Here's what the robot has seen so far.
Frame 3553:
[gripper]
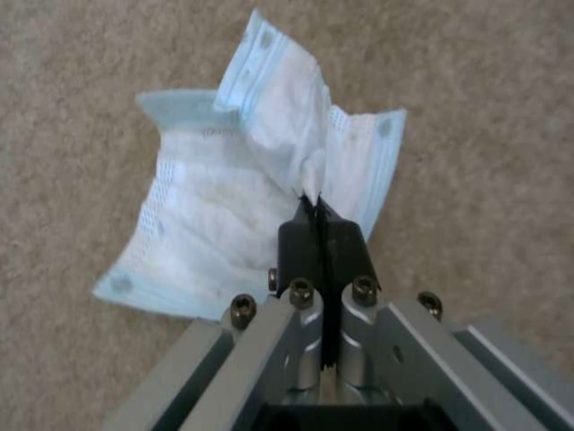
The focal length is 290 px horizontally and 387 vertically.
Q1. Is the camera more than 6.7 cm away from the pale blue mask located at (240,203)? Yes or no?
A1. Yes.

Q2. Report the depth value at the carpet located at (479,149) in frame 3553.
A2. About 14.7 cm.

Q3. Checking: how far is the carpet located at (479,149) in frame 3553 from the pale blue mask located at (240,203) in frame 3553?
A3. About 12.2 cm.

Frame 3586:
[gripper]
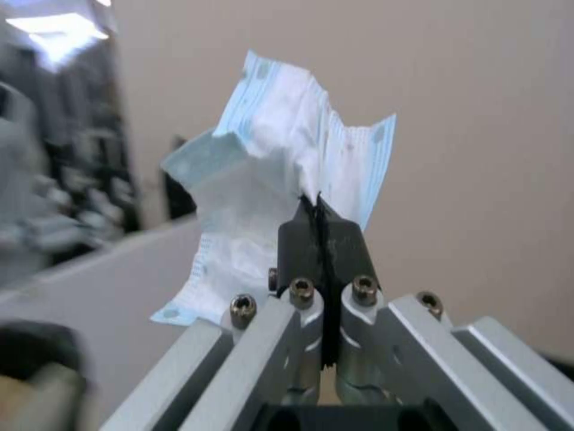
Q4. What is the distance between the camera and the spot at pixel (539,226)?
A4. About 75.2 cm.

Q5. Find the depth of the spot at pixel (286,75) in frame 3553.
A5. About 14.4 cm.

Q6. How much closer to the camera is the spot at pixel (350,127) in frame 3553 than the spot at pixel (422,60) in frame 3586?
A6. 68.9 cm.

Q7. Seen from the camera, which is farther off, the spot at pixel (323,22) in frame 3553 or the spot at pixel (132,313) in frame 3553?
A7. The spot at pixel (323,22) in frame 3553.

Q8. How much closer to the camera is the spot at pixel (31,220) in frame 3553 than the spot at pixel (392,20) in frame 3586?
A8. 71.6 cm.

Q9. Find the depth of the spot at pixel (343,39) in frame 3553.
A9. About 16.7 cm.

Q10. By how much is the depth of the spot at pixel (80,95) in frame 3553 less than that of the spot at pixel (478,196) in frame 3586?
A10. 65.7 cm.

